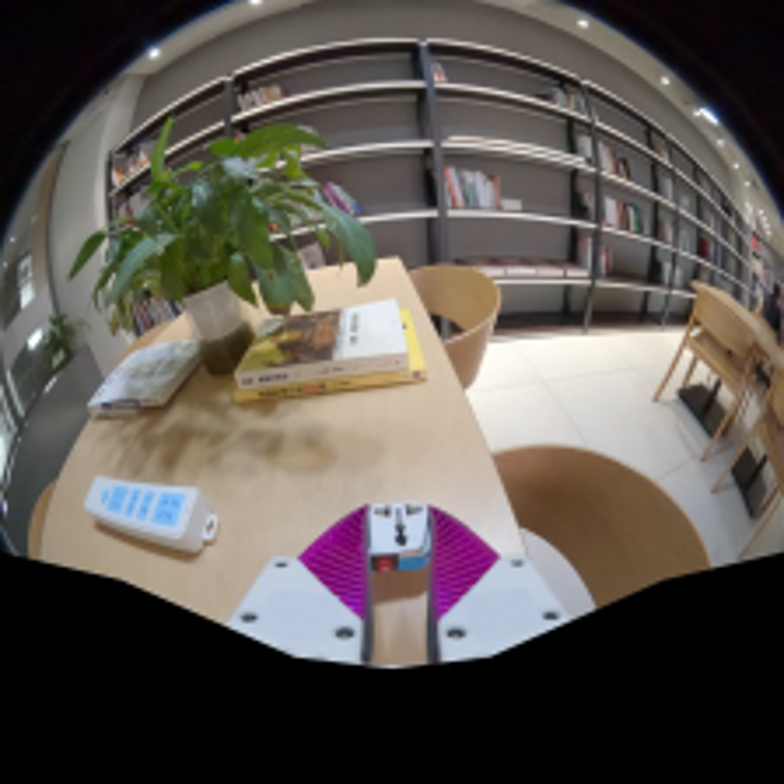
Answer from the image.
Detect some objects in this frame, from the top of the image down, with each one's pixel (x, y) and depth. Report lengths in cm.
1. white book: [484, 187]; 142.6 cm
2. wooden chair: [463, 295]; 76.7 cm
3. white book: [365, 337]; 36.1 cm
4. white book: [148, 376]; 38.1 cm
5. yellow book: [348, 383]; 34.3 cm
6. wooden table: [278, 474]; 25.9 cm
7. wooden chair: [621, 533]; 22.4 cm

